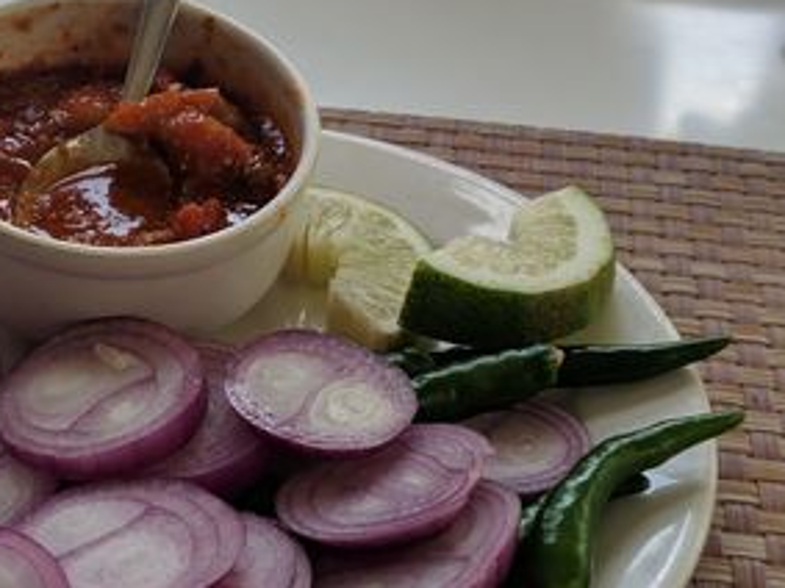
Along the camera's viewing axis, the lime wedge near (517, 278) is 0.58 meters out.
The real-world width of the lime wedge near (517, 278) is close to 0.03 meters.
The overall length of the lime wedge near (517, 278) works out to 0.05 meters.
